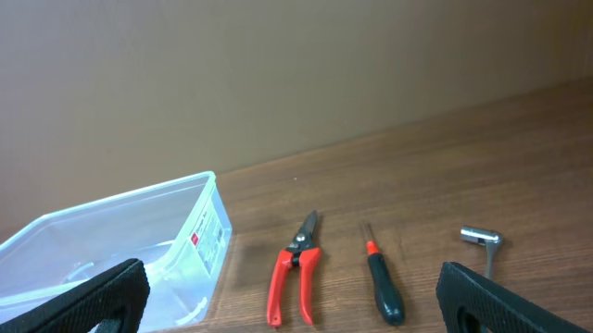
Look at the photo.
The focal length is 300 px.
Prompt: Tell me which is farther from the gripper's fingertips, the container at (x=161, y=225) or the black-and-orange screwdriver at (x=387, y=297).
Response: the container

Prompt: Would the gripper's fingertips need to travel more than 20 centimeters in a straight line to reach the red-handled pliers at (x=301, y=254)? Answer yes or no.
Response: yes

